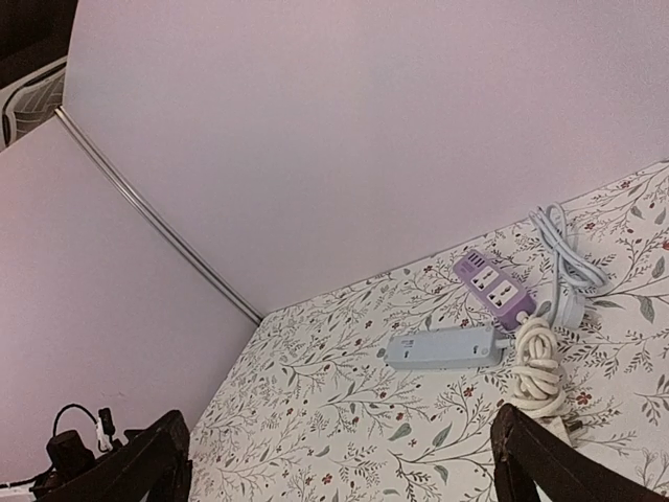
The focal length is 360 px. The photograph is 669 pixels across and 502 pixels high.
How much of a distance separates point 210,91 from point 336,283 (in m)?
0.504

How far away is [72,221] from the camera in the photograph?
0.793 meters

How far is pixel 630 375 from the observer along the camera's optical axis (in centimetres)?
23.1

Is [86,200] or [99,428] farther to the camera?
[86,200]

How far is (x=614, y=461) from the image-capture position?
0.190 meters

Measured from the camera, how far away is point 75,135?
2.766 feet

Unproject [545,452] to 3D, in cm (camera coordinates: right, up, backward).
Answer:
(4.8, -4.7, -6.3)

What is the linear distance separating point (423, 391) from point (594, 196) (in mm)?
373

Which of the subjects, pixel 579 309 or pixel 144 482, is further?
pixel 579 309

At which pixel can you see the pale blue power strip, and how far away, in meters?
[445,346], 0.412 meters

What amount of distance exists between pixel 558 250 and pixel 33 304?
1073mm

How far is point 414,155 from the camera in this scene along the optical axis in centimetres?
53.5

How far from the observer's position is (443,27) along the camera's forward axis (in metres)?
0.387

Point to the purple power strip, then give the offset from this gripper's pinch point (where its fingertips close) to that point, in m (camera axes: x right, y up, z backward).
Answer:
(492, 291), offset (0.197, -0.001, -0.327)

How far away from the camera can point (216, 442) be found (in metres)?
0.665

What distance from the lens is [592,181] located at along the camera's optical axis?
42.7 centimetres

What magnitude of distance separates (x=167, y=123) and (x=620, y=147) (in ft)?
2.784

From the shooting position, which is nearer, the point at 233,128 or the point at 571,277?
the point at 571,277

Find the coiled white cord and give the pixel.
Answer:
[538,366]

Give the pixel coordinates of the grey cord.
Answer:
[564,256]

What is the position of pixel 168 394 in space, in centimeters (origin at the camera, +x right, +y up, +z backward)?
(-45.3, -39.5, -84.0)
